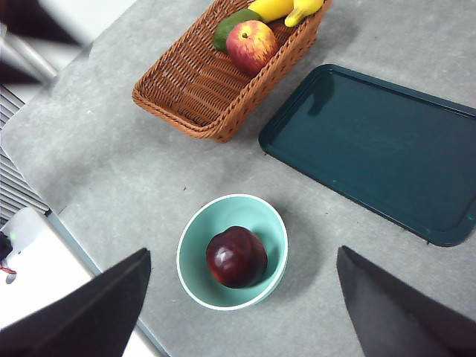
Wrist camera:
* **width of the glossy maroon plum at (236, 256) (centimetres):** 6.0
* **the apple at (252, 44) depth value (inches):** 18.0
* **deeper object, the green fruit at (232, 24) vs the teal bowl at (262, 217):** green fruit
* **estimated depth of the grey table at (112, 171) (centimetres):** 53.3
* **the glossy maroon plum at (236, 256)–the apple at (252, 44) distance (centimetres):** 29.4
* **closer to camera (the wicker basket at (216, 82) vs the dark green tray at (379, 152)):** dark green tray
